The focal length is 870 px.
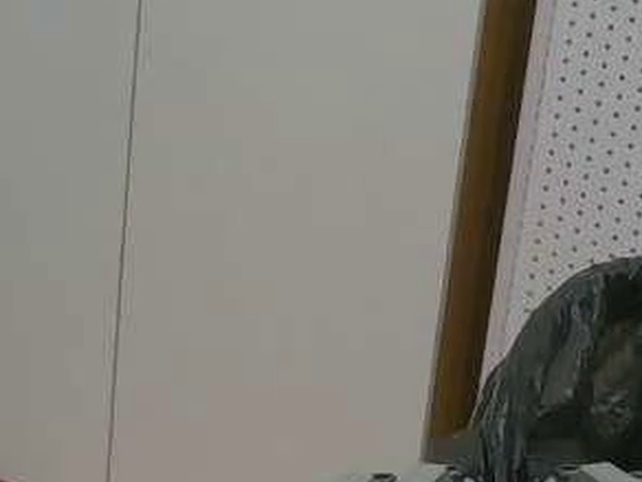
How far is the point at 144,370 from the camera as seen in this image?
0.982 meters

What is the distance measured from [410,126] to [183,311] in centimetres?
32.5

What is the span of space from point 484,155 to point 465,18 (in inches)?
4.85

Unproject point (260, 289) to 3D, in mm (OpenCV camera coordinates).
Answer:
(-58, 49, 895)

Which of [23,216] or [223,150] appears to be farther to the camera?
[23,216]

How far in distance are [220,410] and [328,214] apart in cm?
24.9

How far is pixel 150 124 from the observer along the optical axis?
939mm

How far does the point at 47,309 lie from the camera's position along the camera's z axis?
1.039 metres

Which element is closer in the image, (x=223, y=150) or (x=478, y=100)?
(x=478, y=100)

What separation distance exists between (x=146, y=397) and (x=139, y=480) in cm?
9.9

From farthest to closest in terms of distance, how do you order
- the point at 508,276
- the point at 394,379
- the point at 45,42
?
1. the point at 45,42
2. the point at 394,379
3. the point at 508,276

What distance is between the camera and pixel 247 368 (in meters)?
0.914

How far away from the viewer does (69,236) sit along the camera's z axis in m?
1.011

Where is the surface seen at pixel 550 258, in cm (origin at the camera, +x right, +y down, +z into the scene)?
(19.6, 1.5, 72.3)

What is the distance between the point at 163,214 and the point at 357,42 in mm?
284

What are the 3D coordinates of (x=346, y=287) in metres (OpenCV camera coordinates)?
(0.026, 0.045, 0.845)

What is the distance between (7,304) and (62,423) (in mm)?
152

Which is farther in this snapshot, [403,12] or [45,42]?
[45,42]

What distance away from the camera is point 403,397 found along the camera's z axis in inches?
32.54

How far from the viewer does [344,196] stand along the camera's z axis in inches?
32.90

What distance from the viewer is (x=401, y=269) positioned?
0.813 meters

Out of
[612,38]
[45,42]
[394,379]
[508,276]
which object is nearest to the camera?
[612,38]

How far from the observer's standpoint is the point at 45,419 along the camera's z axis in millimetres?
1061
